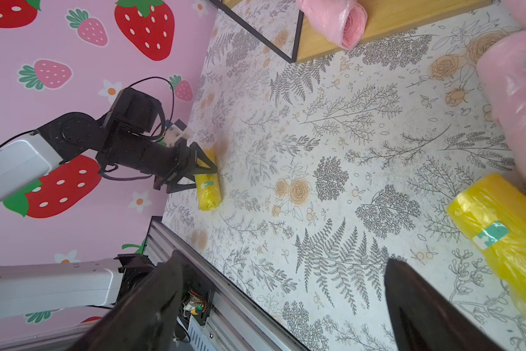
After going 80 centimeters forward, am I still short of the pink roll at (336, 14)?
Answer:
No
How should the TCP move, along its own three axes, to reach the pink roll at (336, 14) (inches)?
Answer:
3.0 inches right / 3.3 inches up / 12.5 inches forward.
